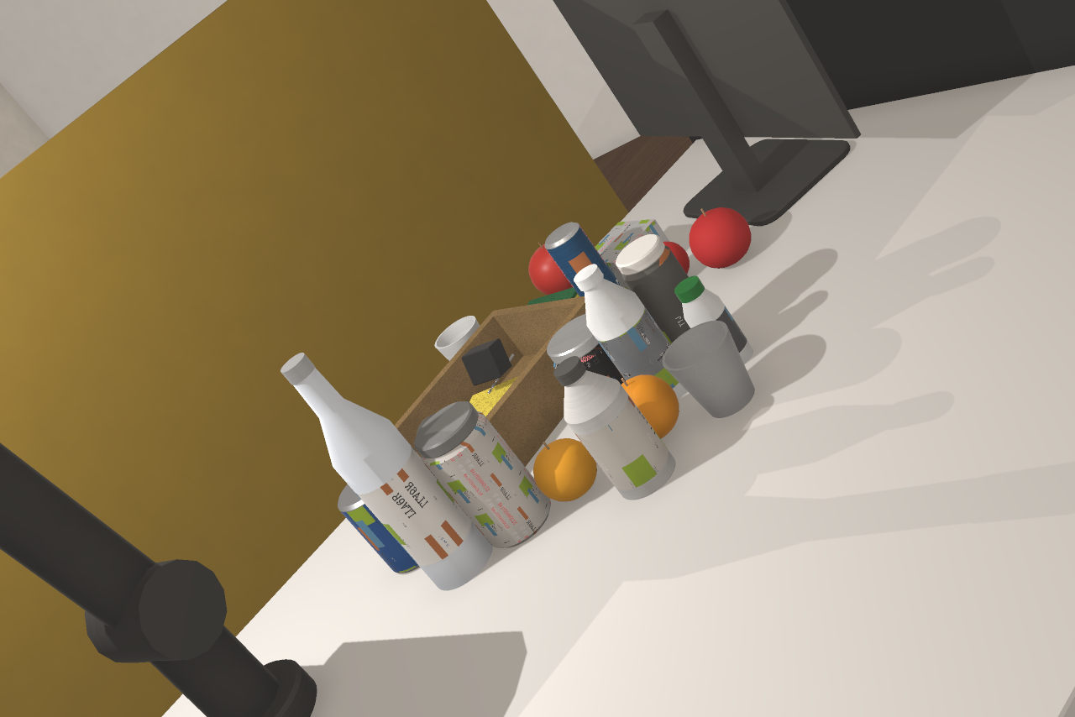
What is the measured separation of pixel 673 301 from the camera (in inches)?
54.71

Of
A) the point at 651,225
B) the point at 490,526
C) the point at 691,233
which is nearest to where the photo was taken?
the point at 490,526

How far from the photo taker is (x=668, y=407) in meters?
1.329

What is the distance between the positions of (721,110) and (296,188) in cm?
68.1

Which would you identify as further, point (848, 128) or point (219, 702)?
point (848, 128)

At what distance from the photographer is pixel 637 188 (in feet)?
13.125

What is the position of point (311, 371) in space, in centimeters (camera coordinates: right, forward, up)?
(-22.7, 127.5, -1.3)

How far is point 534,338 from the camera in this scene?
1691mm

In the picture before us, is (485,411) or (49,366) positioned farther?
(49,366)

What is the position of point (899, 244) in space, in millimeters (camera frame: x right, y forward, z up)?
(395, 1386, 124)

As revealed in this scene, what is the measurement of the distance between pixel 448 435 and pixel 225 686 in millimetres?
344

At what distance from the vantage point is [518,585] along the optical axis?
4.257 feet

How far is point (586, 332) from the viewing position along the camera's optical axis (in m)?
1.431

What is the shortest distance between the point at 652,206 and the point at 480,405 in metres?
0.478

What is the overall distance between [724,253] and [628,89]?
402mm

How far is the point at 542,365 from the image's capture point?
1.517 meters

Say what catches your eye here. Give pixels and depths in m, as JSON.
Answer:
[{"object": "bottle", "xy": [614, 431], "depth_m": 1.253}, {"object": "monitor", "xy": [722, 91], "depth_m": 1.629}]

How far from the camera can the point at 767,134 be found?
63.66 inches
